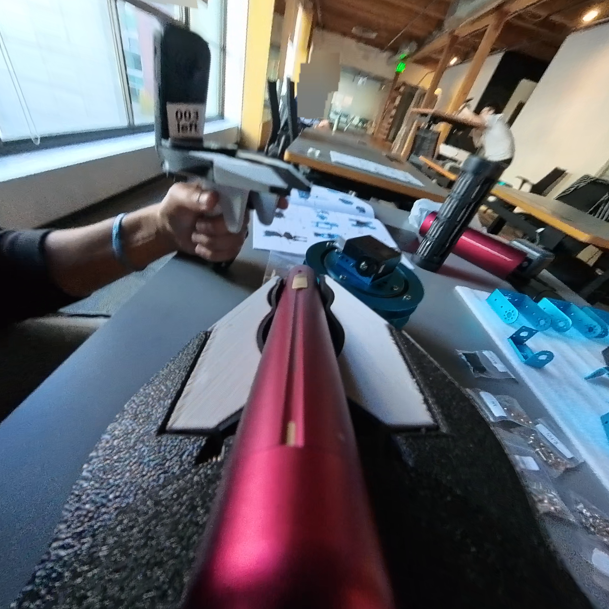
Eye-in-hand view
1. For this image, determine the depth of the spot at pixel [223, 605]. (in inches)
1.4
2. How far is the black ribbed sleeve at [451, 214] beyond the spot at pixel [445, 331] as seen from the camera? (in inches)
3.1
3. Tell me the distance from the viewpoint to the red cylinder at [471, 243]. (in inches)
20.8
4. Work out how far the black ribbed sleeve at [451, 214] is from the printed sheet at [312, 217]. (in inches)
9.9
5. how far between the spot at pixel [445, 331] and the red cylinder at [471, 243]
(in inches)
11.8
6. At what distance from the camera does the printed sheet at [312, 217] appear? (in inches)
20.7
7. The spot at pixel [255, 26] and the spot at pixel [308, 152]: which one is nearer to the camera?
spot at pixel [308, 152]
